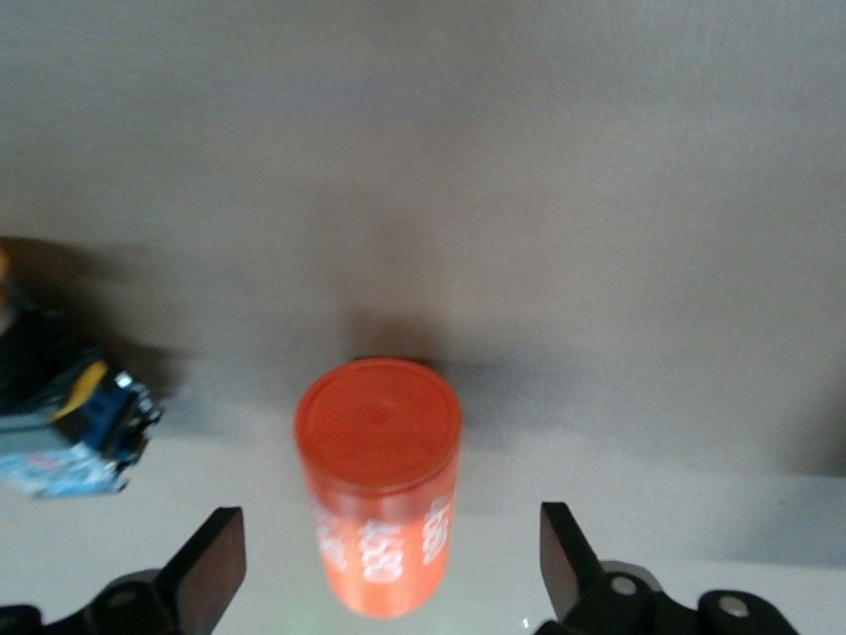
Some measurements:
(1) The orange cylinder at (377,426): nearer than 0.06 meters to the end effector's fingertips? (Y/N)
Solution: Y
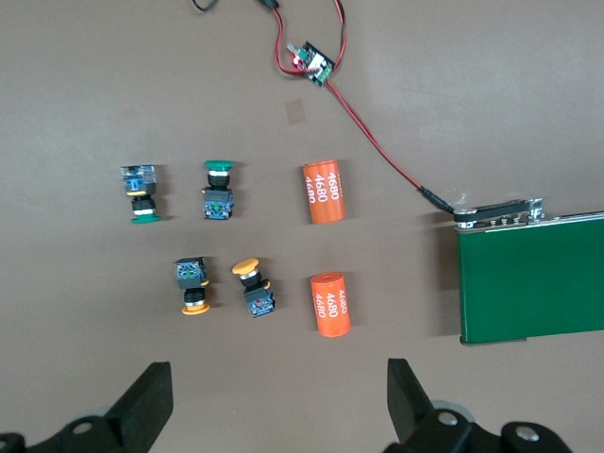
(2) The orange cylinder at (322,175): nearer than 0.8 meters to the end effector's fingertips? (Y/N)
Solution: Y
